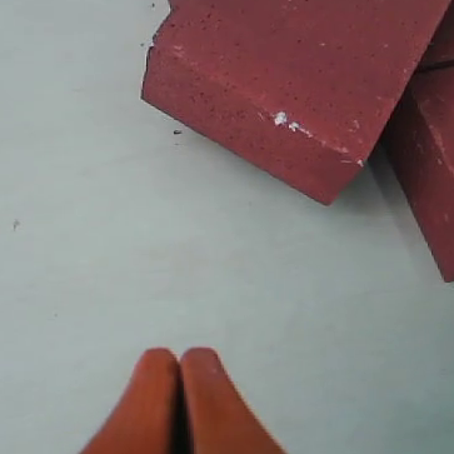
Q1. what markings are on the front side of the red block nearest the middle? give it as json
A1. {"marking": "small chipped specks", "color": "white"}

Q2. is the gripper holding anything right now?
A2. No, its fingers are close together and there's nothing held between them.

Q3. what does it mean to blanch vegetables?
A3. boil briefly, then cool in ice water

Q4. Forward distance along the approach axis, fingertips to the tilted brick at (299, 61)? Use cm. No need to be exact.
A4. about 22 cm

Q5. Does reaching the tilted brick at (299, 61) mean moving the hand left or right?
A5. right

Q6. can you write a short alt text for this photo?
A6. Red bricks on a pale surface, with the orange tips of a gripper at the bottom edge.

